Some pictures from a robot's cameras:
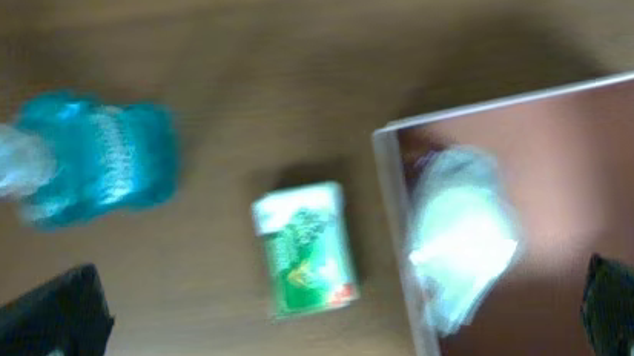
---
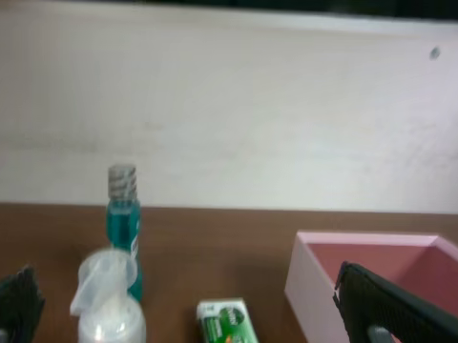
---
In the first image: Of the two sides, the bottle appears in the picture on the left.
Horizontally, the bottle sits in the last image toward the left.
